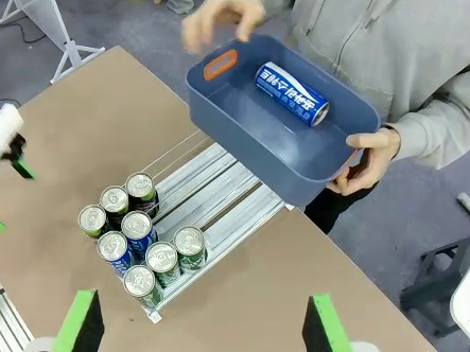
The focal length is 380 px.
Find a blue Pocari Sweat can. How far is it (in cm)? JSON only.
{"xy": [308, 105], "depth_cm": 61.5}
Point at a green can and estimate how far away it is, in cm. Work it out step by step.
Location: (140, 283)
Opposite edges: (134, 296), (154, 276)
Span in pixels = √((154 - 134)² + (296 - 276)²) = 28 px
Real span ≈ 4.5 cm
Distance from the camera = focal length · real span / span in pixels = 380 · 4.5 / 28 = 61.1 cm
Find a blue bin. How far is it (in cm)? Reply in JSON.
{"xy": [256, 121], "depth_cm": 66.5}
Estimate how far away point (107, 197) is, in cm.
67.8
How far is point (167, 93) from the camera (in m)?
0.932
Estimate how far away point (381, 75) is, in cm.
58.3
